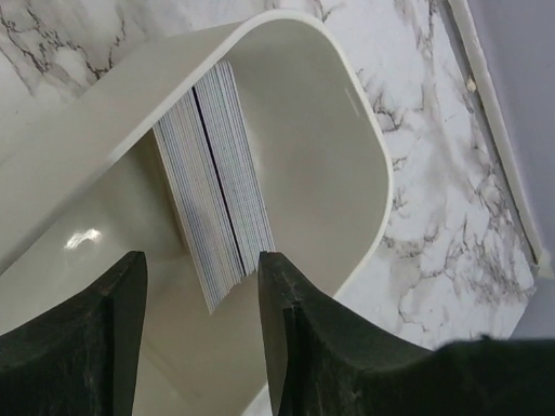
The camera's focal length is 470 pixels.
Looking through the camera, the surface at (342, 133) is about 19cm away.
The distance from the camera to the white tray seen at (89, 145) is 12cm.
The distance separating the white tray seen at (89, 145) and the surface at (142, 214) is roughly 8cm.
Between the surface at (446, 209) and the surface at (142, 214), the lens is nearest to the surface at (142, 214).
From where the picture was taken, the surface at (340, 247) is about 19cm away.
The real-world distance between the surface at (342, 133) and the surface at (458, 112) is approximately 21cm.
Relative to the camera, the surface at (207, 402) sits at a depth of 17cm.
